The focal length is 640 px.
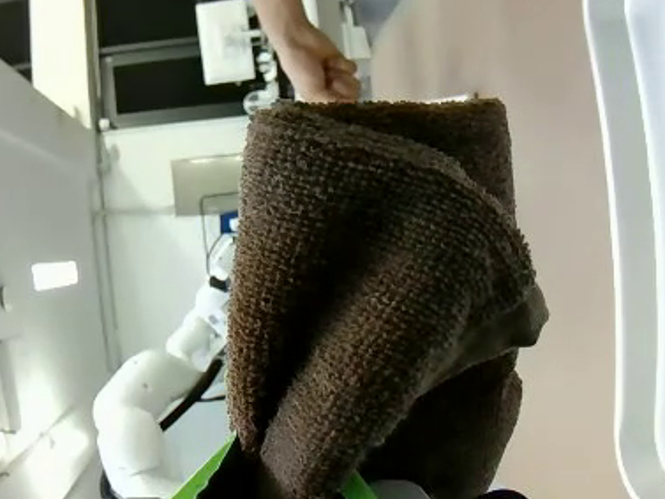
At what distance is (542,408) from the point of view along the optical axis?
1.915ft

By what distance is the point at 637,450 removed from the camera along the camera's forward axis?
385 mm

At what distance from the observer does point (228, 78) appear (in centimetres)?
522.6

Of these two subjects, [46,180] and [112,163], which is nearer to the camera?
[46,180]

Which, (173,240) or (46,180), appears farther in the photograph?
(173,240)

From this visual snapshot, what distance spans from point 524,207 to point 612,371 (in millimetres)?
194

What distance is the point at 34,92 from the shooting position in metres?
4.38

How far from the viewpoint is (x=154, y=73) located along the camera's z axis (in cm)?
580.3

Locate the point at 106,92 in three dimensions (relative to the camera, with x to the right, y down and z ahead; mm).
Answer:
(-2114, -1505, 5735)

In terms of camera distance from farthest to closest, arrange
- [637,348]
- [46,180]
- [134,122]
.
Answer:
1. [134,122]
2. [46,180]
3. [637,348]

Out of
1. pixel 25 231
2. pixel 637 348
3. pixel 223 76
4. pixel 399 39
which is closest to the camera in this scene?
pixel 637 348

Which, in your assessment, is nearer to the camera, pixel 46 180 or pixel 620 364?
pixel 620 364

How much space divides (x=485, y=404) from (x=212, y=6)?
5598 millimetres

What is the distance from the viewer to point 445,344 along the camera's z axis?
0.11 m

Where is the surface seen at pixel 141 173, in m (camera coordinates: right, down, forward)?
(-1.803, -0.730, 5.931)

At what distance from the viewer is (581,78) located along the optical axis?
460 millimetres

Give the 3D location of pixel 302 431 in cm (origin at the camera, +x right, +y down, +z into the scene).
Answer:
(-0.5, 3.3, 11.4)

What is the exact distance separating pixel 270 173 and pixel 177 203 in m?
6.10

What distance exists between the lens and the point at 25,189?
404.0cm

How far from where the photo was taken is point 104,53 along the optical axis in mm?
5634

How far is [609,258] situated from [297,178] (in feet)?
1.32

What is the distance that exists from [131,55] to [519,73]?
578.6cm

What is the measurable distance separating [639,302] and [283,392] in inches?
13.38
